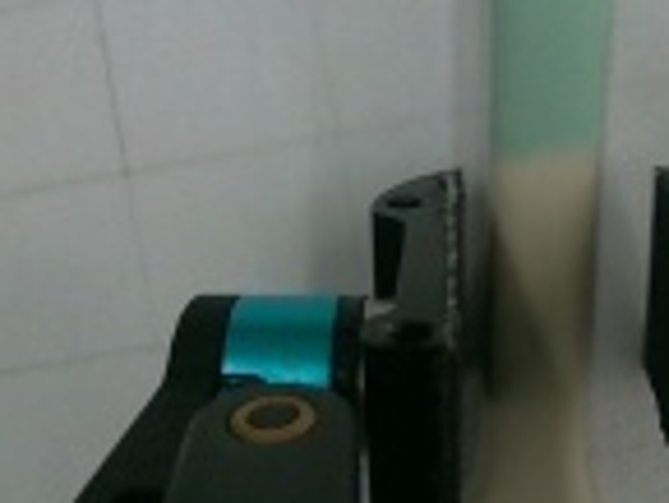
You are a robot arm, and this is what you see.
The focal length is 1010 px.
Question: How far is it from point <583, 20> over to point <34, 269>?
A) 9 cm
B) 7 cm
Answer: B

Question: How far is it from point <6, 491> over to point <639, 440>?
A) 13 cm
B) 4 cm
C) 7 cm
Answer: C

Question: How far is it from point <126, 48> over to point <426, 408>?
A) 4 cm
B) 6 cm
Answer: B

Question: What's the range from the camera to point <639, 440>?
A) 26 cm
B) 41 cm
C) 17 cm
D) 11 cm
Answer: D

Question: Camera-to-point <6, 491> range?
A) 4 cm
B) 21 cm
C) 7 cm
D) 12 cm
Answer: D

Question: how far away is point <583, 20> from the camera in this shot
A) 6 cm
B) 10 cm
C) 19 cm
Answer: B

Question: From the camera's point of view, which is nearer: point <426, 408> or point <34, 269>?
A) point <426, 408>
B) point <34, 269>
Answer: A

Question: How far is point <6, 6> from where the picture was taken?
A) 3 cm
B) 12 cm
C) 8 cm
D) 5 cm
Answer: B

